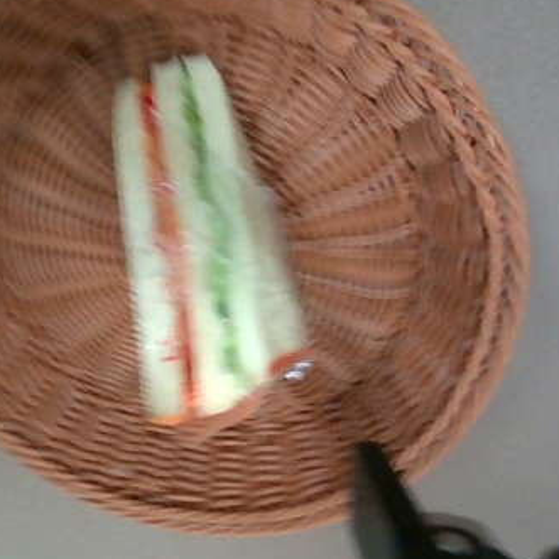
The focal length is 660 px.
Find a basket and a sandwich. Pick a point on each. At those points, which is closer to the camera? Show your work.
Basket: pixel (404, 162), depth ≈ 29.5 cm
Sandwich: pixel (201, 264), depth ≈ 25.6 cm
Depths: 25.6 < 29.5
Closer to the camera: sandwich
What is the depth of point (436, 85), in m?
0.25
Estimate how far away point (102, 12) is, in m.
0.29
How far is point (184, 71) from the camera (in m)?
0.28
